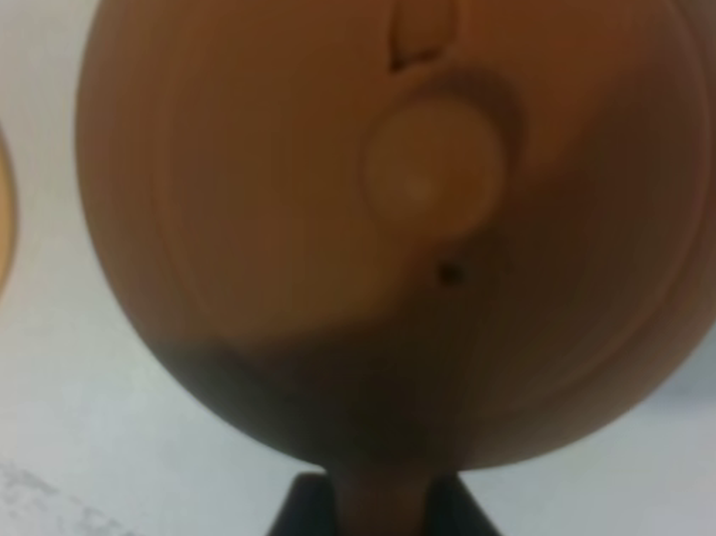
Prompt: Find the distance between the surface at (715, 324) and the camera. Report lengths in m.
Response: 0.155 m.

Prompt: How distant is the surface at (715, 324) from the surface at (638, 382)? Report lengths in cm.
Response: 1.7 cm.

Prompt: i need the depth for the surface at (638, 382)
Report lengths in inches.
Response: 6.2 in.

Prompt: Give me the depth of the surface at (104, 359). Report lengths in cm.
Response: 16.4 cm.

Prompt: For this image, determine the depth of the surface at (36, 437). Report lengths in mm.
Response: 169 mm.

